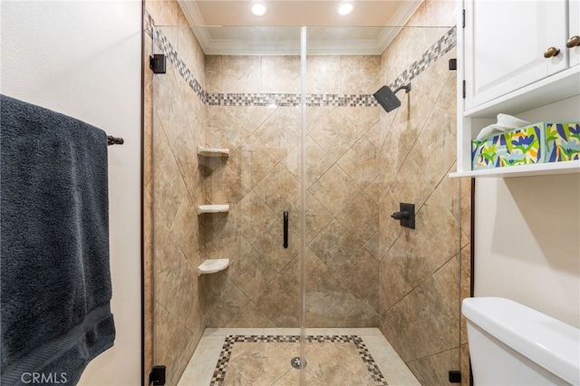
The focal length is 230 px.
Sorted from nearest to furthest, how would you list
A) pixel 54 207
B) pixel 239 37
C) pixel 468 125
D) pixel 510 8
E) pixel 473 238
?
pixel 54 207, pixel 510 8, pixel 468 125, pixel 473 238, pixel 239 37

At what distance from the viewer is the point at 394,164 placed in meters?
1.47

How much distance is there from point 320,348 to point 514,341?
1.05m

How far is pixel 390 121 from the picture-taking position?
1479 mm

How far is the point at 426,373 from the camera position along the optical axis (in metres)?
1.35

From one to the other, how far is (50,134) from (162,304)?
3.47 ft

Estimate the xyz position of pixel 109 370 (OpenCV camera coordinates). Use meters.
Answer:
(-0.72, 0.71, 0.94)

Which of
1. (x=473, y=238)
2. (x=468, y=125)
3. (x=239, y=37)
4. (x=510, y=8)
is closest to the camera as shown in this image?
(x=510, y=8)

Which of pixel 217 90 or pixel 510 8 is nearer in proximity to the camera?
pixel 510 8

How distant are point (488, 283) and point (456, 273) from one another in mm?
155

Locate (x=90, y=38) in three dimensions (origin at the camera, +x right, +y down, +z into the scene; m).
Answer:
(-0.70, -0.54, 0.82)

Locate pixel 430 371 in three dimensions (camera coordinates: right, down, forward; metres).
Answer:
(0.80, 1.02, 1.33)

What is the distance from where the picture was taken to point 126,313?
1053 millimetres

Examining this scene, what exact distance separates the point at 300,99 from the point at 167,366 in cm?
173

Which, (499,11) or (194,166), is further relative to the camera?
(194,166)

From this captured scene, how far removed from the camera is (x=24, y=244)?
52 centimetres

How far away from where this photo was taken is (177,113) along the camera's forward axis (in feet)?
4.55

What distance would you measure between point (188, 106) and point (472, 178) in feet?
5.39

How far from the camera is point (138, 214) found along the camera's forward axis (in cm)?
115

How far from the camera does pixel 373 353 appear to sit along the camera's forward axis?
149cm

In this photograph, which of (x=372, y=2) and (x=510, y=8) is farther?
(x=372, y=2)

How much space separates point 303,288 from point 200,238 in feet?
2.41

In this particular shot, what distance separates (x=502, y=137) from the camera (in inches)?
31.0
